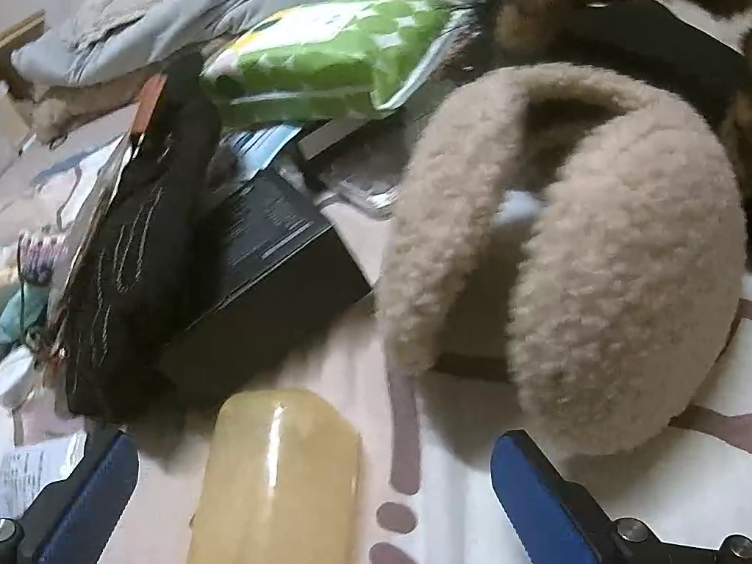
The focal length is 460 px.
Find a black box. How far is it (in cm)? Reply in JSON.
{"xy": [274, 271], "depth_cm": 19.0}
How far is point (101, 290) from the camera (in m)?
0.203
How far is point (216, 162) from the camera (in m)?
0.305
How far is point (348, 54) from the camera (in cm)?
22.2
